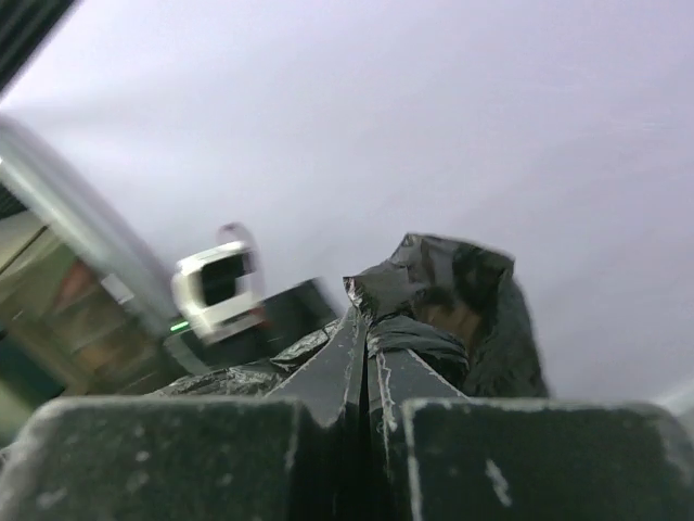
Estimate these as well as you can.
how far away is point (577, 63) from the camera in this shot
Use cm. Its depth is about 55.4 cm.
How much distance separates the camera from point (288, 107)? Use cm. About 62.2 cm.
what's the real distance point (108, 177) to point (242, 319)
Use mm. roughly 429 mm
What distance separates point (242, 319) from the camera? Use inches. 15.5 in from the camera.
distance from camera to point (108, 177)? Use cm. I'd estimate 69.4 cm.
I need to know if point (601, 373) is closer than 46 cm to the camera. No
